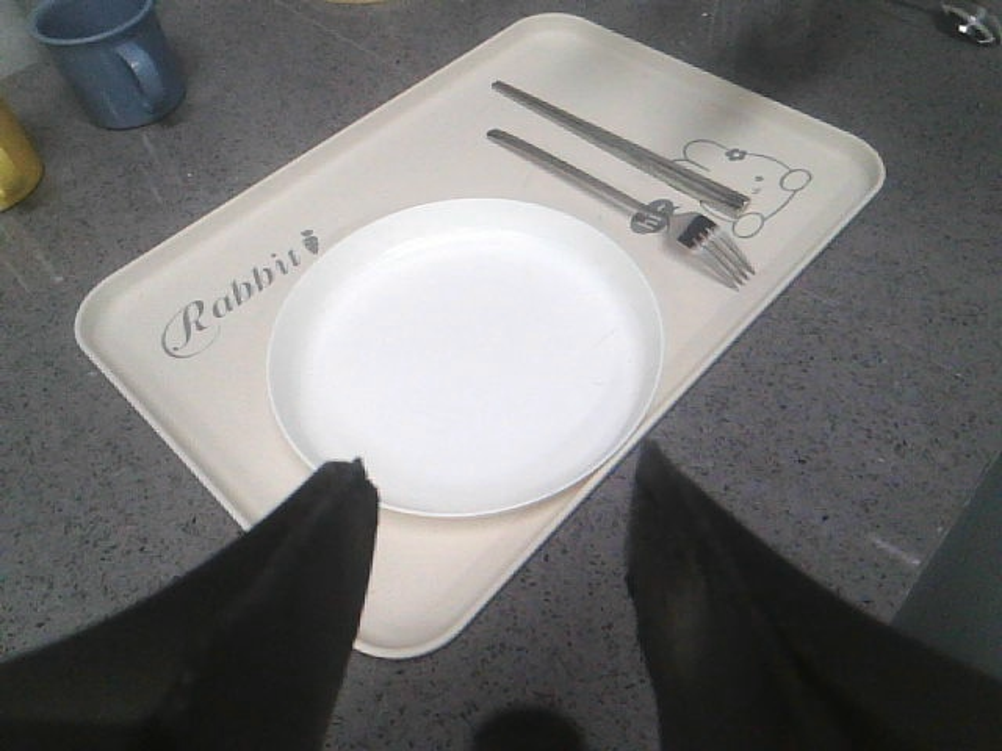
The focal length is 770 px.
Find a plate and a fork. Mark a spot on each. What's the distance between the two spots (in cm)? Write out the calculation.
Plate: at (467, 348), depth ~ 37.4 cm
Fork: at (694, 230), depth ~ 39.7 cm
Gap across the image ~ 13.1 cm
Depth gap = 39.7 - 37.4 = 2.3 cm
Straight-line distance = sqrt(gap across the image**2 + depth gap**2) = sqrt(13.1**2 + 2.3**2) = 13.3 cm
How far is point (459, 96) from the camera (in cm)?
50.3
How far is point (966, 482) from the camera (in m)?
0.323
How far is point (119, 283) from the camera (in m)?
0.407
